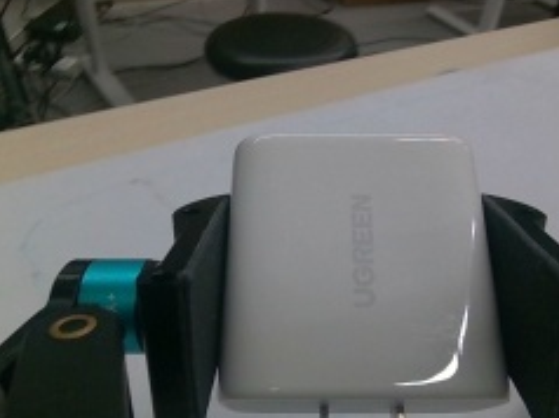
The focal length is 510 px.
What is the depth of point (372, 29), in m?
2.323
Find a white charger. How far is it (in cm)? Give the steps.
Position in the image: (360, 315)
Opposite edges: (226, 320), (496, 320)
Size in the image = 496 - 226 = 270 px
Actual size ~ 4.7 cm
Depth = focal length * actual size / size in the image = 510 * 4.7 / 270 = 8.9 cm
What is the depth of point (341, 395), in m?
0.082
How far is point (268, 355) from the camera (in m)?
0.084
